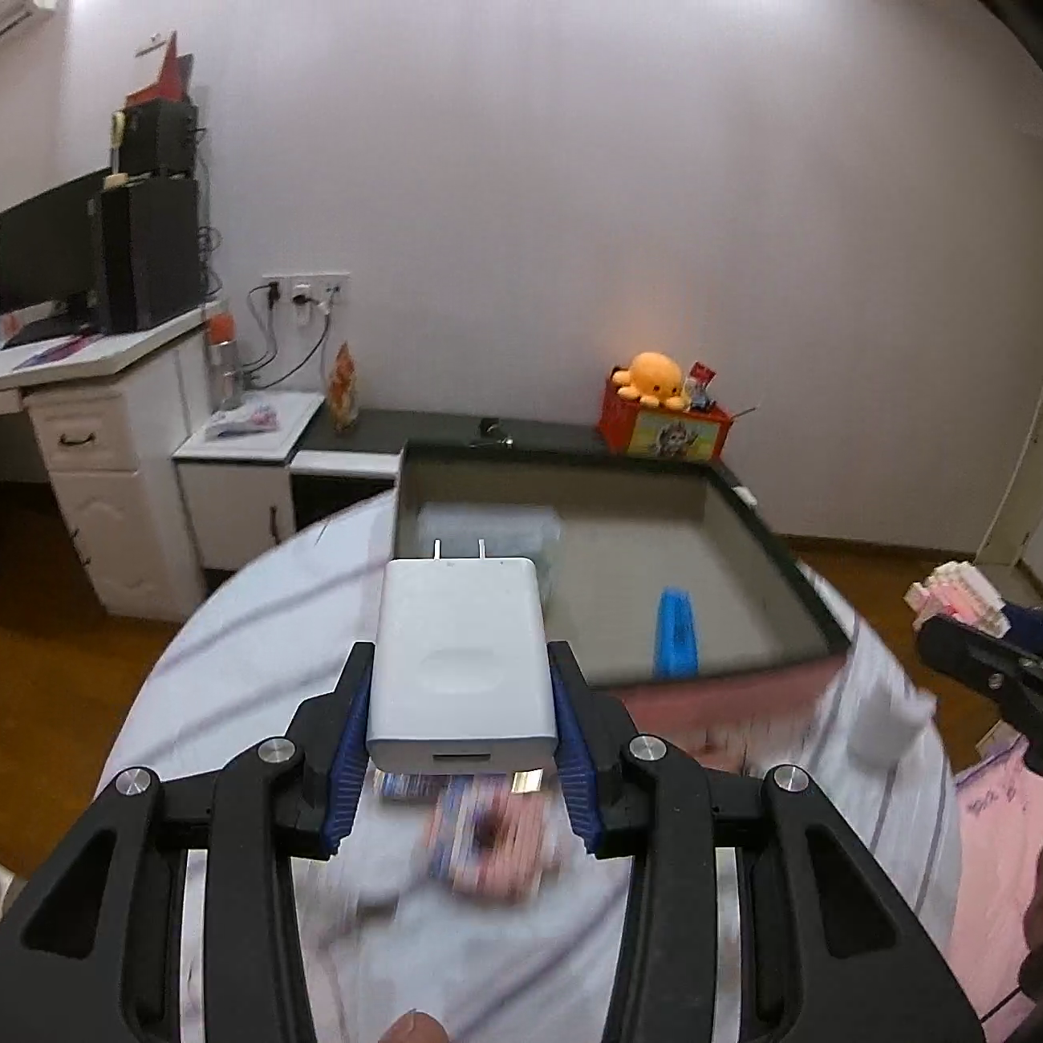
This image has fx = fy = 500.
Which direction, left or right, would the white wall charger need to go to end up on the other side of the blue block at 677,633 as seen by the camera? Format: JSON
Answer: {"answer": "right"}
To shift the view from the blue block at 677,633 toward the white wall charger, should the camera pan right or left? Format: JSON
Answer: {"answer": "left"}
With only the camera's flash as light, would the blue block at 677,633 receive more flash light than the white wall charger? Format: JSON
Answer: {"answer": "no"}
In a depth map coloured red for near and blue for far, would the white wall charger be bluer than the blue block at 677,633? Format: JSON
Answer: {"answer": "no"}
